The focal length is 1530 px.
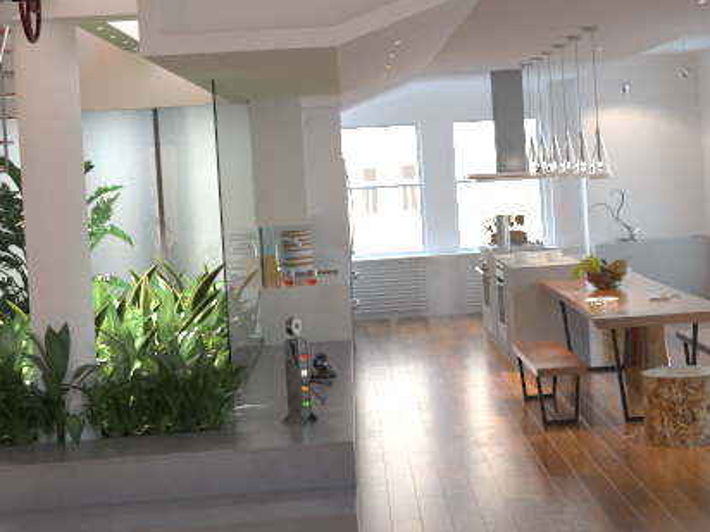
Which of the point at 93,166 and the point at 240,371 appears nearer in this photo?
the point at 240,371

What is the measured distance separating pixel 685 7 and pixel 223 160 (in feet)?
9.43

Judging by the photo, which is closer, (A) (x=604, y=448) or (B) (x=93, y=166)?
(A) (x=604, y=448)

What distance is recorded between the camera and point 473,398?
11.0 metres

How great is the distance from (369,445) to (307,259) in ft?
14.2

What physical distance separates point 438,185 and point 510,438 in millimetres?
7828

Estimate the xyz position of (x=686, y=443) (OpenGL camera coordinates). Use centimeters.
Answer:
(189, -102, -866)

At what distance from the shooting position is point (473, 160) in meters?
17.0

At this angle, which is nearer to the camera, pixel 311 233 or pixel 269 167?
pixel 269 167

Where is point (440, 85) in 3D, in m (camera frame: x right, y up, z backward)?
(0.92, 1.96, -16.44)

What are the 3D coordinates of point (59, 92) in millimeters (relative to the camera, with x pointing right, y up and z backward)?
(-1535, 913, -8118)

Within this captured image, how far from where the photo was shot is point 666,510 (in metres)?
7.20

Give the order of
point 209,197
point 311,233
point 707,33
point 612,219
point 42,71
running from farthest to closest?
1. point 612,219
2. point 311,233
3. point 707,33
4. point 209,197
5. point 42,71

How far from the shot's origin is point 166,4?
278 inches

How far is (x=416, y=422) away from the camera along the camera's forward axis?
1013 centimetres

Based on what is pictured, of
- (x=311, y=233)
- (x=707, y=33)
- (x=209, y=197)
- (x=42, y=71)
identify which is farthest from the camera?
(x=311, y=233)

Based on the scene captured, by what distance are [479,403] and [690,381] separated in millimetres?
2347

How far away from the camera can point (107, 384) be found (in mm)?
8205

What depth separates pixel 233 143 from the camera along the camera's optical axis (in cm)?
1009

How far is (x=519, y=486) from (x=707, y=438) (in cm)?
136

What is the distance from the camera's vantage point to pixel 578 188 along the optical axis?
16.8 metres

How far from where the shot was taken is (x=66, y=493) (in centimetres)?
759

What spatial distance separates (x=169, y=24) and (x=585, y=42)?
4.78 meters
